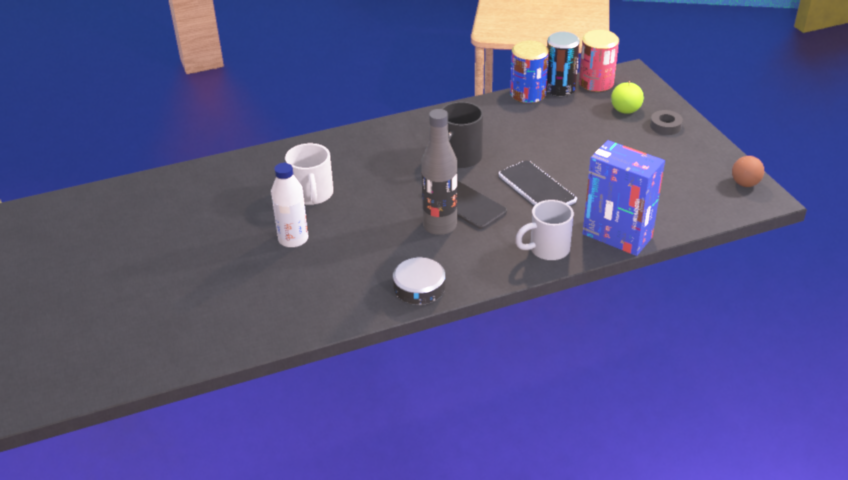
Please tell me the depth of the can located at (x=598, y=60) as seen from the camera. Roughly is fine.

206 cm

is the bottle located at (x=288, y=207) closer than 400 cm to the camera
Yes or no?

yes

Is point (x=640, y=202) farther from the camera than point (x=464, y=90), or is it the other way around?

point (x=464, y=90)

